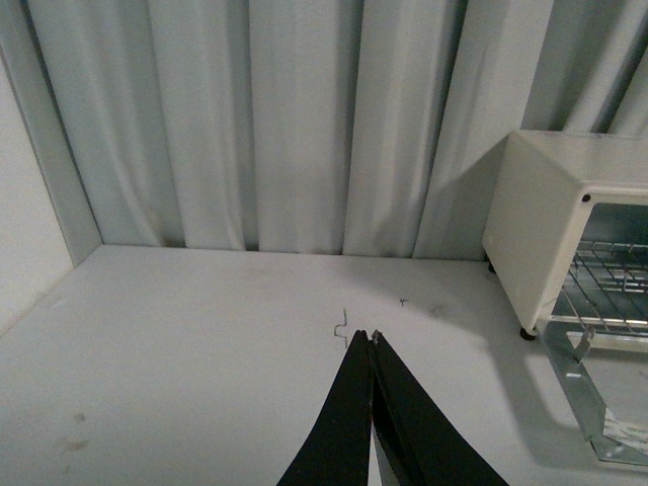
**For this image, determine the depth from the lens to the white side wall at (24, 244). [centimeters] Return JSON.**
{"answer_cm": 49.9}

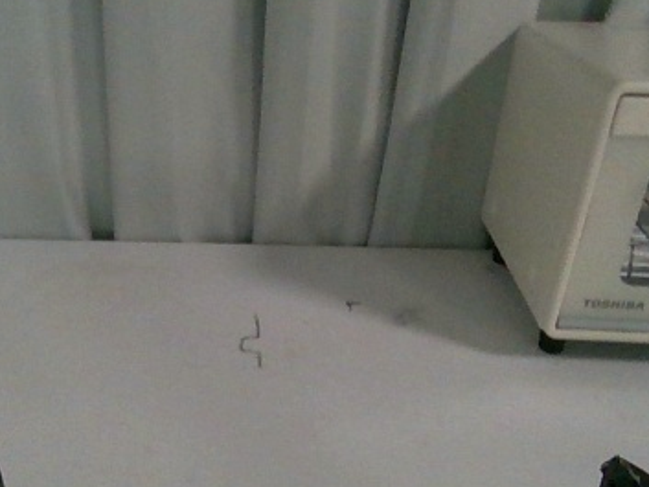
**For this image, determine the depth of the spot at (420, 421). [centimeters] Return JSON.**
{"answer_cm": 50.9}

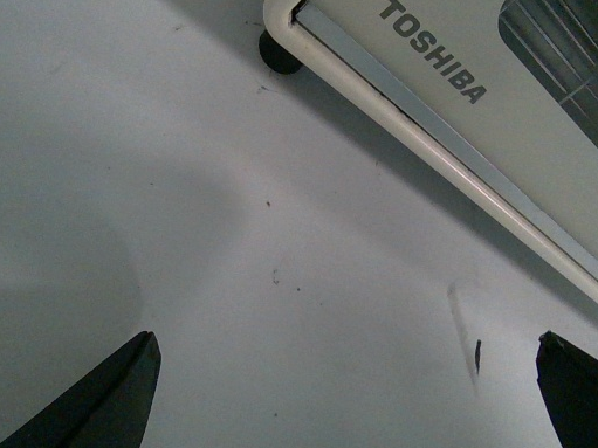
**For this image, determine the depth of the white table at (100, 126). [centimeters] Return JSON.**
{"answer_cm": 12.4}

